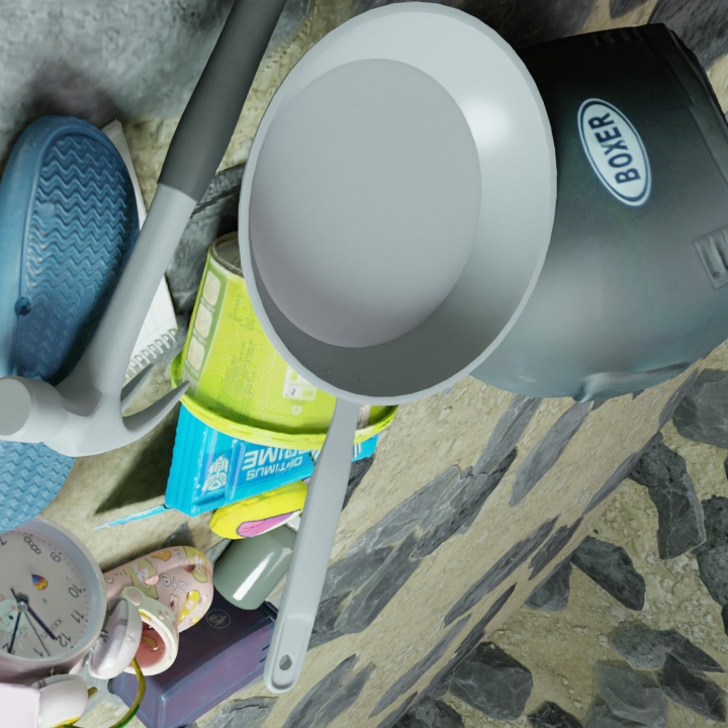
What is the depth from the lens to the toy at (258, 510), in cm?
83.1
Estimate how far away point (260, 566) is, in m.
0.874
